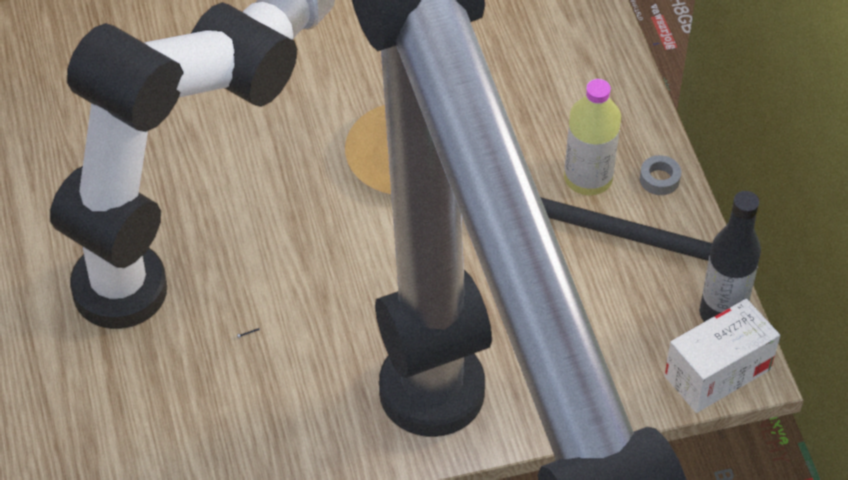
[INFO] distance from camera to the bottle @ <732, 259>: 2.48 meters
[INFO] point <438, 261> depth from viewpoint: 2.28 meters
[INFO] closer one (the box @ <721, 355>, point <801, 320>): the box @ <721, 355>
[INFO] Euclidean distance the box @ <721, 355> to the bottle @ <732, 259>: 0.12 meters
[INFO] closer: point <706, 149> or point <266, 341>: point <266, 341>
